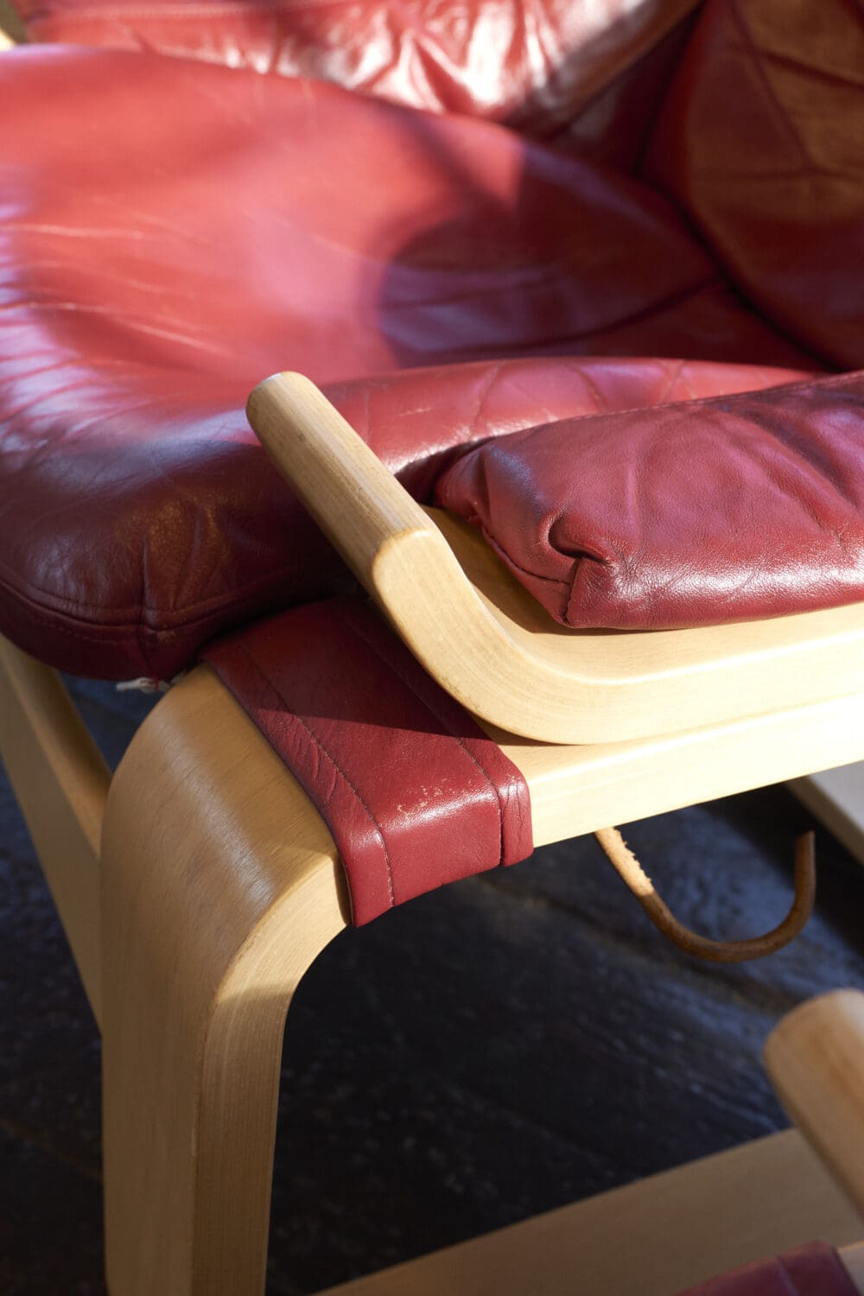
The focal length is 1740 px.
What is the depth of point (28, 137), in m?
1.079
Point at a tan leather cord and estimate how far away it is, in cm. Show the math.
Position in the image: (693, 937)
Edge pixels: (618, 873), (804, 919)
Span in pixels = √((804 − 618)² + (919 − 873)²) = 192 px
Physical span ≈ 9.0 cm
Distance from the camera = focal length × physical span ÷ span in pixels = 1740 × 9.0 ÷ 192 = 81.6 cm
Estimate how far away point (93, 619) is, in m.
0.739
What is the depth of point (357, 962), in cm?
106.5
